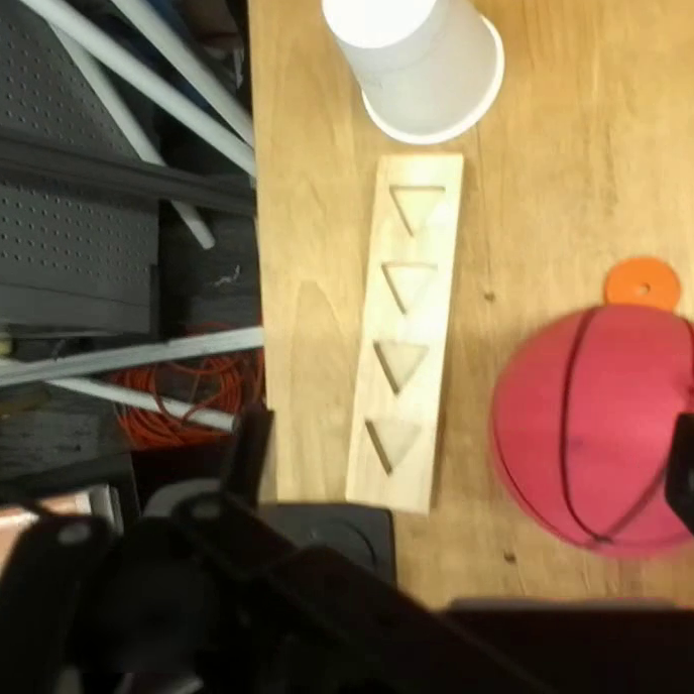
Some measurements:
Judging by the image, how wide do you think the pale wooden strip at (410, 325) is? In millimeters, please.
53
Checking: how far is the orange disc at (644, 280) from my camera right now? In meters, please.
0.397
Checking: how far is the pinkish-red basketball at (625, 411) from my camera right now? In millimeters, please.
365
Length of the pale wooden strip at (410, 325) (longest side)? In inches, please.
8.3
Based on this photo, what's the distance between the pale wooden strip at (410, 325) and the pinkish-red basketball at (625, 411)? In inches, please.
5.2
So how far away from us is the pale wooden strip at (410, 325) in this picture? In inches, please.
17.3
